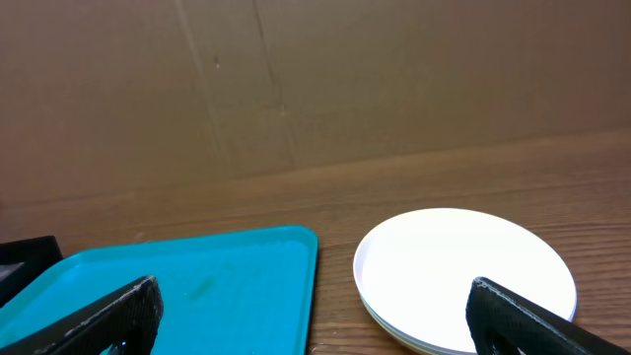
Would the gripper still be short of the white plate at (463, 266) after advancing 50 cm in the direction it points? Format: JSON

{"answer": false}

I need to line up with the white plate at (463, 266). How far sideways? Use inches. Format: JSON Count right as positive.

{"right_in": 6.0}

